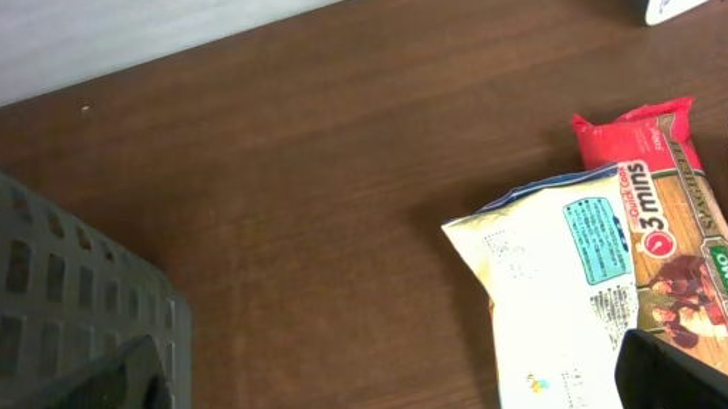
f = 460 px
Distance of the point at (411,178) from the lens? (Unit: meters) 0.410 m.
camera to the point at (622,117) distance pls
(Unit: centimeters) 35.2 cm.
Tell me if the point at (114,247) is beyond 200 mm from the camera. Yes.
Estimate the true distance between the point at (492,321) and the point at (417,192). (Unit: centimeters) 13.1 cm.
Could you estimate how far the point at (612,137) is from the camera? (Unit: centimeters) 34.4 cm.
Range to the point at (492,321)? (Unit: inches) 12.8 in.
